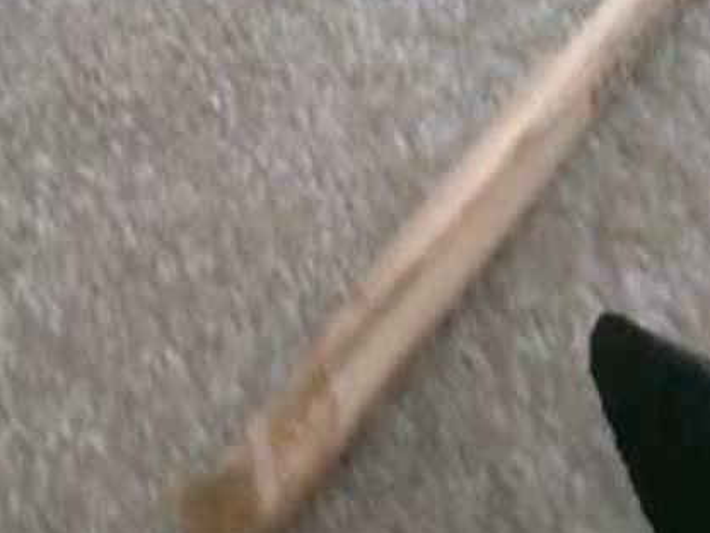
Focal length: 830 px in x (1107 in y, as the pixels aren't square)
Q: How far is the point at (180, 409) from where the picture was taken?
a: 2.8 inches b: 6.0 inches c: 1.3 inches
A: b
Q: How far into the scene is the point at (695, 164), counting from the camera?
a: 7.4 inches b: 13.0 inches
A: a
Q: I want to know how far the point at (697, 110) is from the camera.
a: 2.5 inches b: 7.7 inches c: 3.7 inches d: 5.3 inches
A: b
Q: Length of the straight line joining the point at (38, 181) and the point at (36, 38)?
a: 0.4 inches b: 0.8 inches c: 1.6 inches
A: c
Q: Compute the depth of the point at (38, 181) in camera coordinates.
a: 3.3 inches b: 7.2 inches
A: b
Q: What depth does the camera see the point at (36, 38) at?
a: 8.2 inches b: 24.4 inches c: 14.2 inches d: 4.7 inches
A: a
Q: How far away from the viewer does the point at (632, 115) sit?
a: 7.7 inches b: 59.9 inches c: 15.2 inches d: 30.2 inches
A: a
